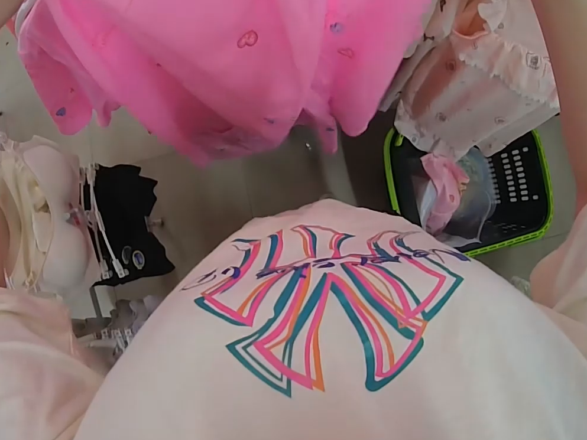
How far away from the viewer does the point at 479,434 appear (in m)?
0.14

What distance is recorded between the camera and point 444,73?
2.126 ft

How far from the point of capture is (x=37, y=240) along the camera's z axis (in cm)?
48.3

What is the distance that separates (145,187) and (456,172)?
86.1 cm

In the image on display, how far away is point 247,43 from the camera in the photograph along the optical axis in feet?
1.05

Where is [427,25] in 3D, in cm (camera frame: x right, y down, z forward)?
(21.4, -30.5, 48.2)

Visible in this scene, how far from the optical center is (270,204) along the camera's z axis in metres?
1.32

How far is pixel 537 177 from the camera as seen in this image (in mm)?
924

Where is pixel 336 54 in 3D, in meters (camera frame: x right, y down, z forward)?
(0.055, -0.199, 0.404)

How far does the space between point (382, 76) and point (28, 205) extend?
582mm

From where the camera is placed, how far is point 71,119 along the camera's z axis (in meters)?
0.44

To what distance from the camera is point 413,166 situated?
885mm

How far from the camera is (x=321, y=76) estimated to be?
46.2 centimetres

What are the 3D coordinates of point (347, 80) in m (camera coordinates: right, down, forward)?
(0.078, -0.195, 0.480)

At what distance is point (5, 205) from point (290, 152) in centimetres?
101.5
